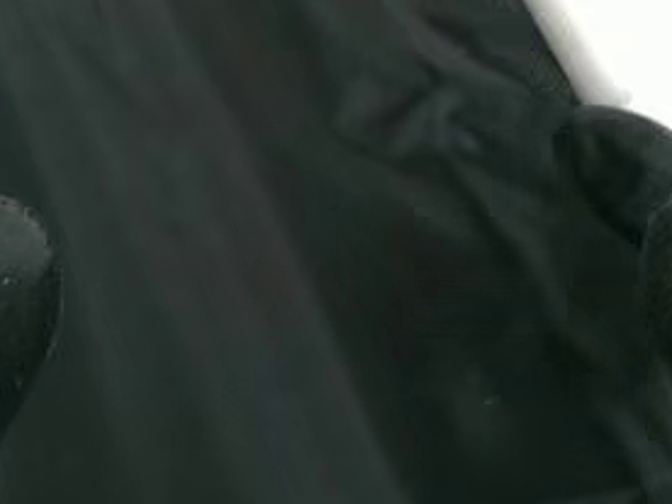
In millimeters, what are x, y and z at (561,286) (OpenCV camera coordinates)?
(61, 9, 274)

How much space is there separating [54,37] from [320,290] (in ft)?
0.346

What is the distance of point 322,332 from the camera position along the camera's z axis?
231 mm

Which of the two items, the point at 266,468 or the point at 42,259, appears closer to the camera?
the point at 42,259

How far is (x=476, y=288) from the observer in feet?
0.859

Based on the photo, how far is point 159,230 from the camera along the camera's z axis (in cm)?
23.3

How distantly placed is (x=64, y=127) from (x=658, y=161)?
0.502ft

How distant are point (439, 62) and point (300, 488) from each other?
0.176 meters

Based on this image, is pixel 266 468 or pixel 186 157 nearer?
pixel 266 468

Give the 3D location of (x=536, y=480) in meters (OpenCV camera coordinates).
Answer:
(0.045, 0.051, 0.227)

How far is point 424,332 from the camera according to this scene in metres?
0.244

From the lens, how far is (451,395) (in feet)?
0.765

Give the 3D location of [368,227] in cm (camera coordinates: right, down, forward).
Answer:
(0.9, -0.7, 26.2)

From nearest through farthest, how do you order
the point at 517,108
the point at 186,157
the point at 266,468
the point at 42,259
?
the point at 42,259 < the point at 266,468 < the point at 186,157 < the point at 517,108

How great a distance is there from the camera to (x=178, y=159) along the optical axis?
9.93 inches

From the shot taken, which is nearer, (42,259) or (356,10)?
(42,259)

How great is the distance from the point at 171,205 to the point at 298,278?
3.6 cm

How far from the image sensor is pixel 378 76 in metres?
0.312

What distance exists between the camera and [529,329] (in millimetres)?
259

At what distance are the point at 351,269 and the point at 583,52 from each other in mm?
108

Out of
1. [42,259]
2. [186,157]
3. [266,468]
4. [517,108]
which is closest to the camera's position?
[42,259]

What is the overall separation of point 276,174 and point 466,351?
6.8 centimetres

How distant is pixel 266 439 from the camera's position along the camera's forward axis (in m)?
0.204
